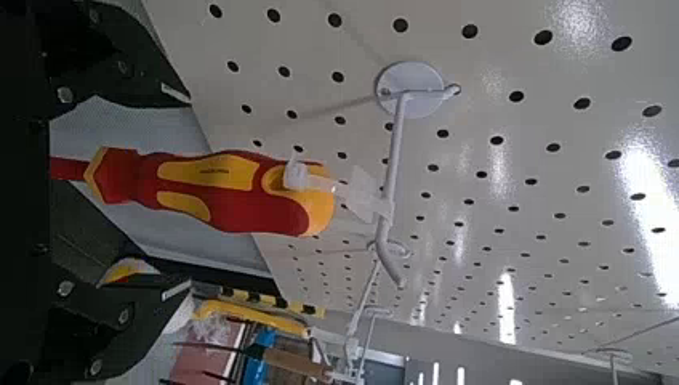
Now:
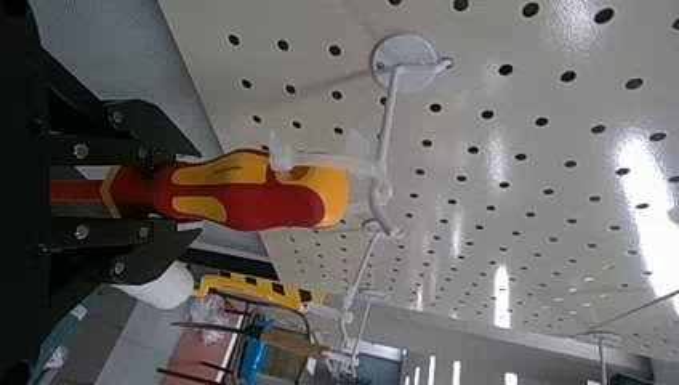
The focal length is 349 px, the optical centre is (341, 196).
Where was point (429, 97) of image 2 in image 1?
[436, 122]
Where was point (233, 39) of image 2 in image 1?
[232, 65]
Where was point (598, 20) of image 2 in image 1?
[615, 47]
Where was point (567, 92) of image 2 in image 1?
[581, 118]
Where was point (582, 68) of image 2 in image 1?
[596, 94]
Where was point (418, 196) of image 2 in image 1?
[424, 218]
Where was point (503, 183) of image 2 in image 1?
[512, 207]
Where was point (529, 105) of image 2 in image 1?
[540, 130]
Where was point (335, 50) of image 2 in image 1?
[338, 76]
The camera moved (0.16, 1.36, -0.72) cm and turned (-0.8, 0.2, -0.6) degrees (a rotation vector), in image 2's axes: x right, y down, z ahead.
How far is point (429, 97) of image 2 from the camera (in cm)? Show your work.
Match in image 1: (436, 122)
Lens distortion: small
Without the rotation = (436, 122) rotated by (0.8, -0.2, 0.6) degrees = (436, 118)
Shift in y = 118 − 97 = 21 px
Pixels from centre = 118 − 196 = -78 px
Depth = (focal length × move down − pixels from centre × move ahead) / shift = (349 × 1.36 − (-78) × (-0.72)) / 21 = (474.64 − 56.16) / 21 = 418.48 / 21 = 19.9 cm
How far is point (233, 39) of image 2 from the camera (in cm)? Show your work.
Match in image 1: (232, 65)
Lens distortion: small
Without the rotation = (232, 65) rotated by (0.8, -0.2, 0.6) degrees = (231, 58)
Shift in y = 58 − 39 = 19 px
Pixels from centre = 58 − 196 = -138 px
Depth = (focal length × move down − pixels from centre × move ahead) / shift = (349 × 1.36 − (-138) × (-0.72)) / 19 = (474.64 − 99.36) / 19 = 375.28 / 19 = 19.8 cm
